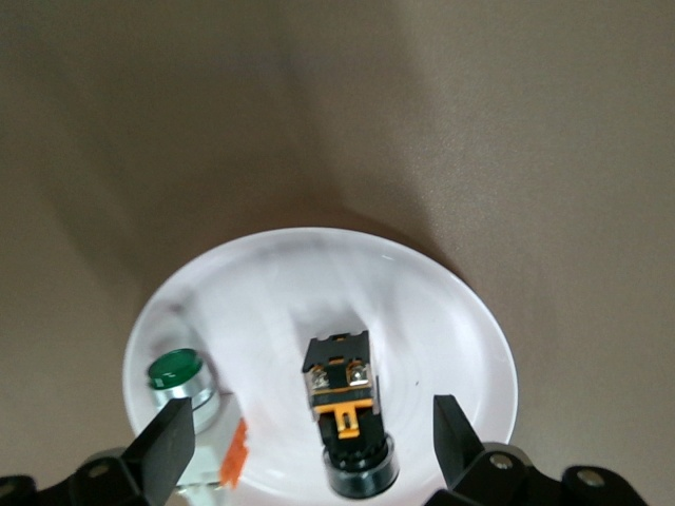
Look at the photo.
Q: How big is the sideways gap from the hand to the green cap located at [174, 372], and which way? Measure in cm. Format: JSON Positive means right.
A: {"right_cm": -6.3}
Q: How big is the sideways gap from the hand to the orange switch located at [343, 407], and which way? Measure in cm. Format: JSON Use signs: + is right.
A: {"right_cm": 1.2}
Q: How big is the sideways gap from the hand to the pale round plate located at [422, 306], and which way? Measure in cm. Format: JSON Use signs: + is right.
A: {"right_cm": 4.9}
